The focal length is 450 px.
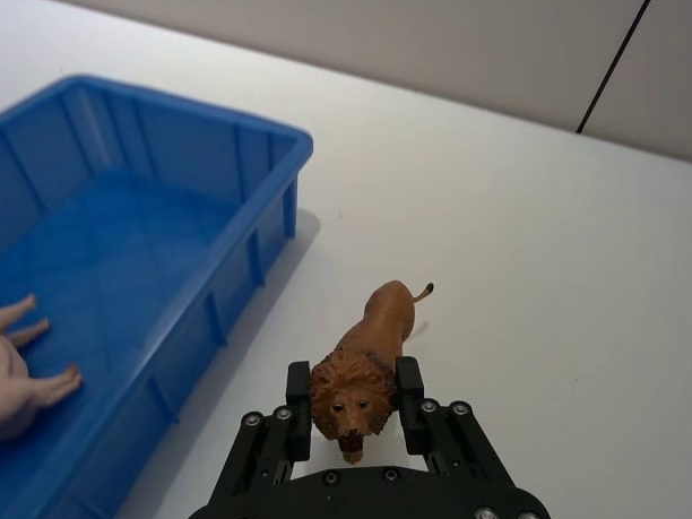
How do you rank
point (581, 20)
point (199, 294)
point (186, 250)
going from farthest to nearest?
point (581, 20)
point (186, 250)
point (199, 294)

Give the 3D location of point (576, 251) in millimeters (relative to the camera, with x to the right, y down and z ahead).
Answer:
(167, -6, 324)

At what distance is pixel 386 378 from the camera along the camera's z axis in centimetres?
16.4

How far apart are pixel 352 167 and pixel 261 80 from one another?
17.1cm

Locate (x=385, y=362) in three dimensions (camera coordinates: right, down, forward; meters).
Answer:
(0.015, 0.039, 0.168)

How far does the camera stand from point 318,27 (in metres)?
0.475

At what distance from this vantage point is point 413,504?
102 mm

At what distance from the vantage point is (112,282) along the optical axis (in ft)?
0.870

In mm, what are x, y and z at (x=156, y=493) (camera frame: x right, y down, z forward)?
(-84, 103, 193)

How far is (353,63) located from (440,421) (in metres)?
0.437

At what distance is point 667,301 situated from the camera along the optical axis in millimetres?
298

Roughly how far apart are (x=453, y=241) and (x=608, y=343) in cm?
11.6

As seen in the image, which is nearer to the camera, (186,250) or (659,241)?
(186,250)

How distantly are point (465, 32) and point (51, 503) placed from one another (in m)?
0.462

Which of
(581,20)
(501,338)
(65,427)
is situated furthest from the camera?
(581,20)

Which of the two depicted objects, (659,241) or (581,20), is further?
(581,20)

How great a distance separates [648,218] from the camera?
359 mm

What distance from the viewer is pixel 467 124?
43.7cm

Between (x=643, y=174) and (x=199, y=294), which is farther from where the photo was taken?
(x=643, y=174)

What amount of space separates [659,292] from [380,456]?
0.229 m

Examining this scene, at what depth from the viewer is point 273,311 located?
266 millimetres

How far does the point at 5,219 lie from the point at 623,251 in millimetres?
418

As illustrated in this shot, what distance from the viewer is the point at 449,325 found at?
0.885 ft
